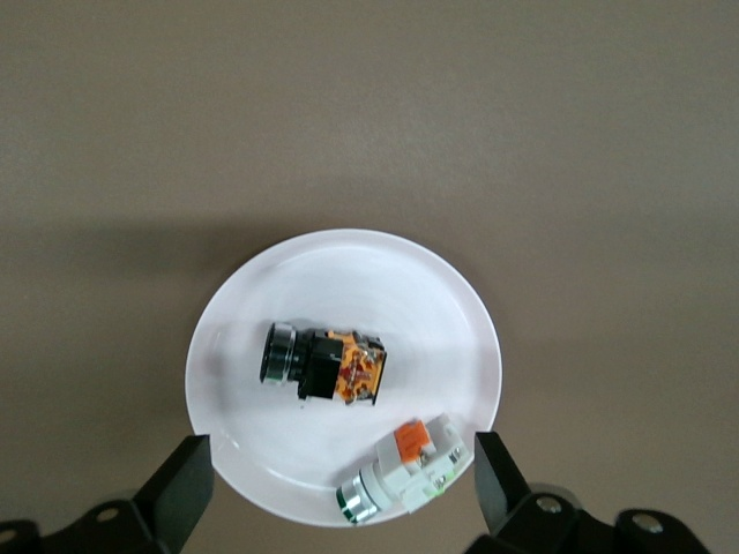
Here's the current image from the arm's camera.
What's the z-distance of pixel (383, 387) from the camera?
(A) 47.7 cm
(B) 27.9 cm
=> B
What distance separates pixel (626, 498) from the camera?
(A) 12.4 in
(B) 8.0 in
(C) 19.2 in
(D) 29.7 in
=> A
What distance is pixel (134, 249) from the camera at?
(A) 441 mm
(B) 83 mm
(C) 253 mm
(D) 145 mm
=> C
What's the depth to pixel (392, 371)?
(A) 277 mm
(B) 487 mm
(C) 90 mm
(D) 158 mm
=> A
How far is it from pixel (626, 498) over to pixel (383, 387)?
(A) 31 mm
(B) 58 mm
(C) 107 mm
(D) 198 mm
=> D
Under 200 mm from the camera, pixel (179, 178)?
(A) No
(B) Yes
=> A
